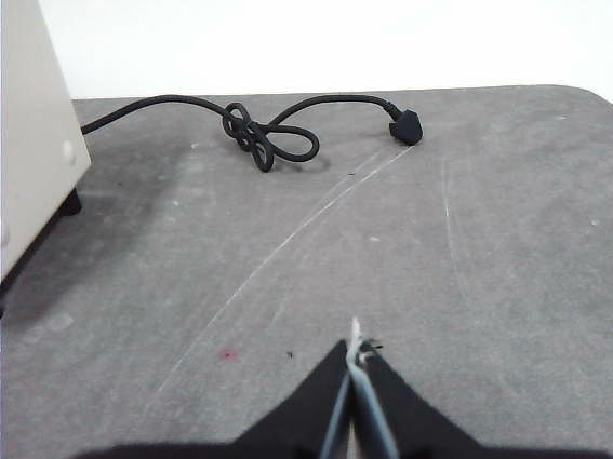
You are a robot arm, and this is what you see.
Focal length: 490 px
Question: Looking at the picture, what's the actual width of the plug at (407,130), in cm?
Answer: Just about 3.6cm.

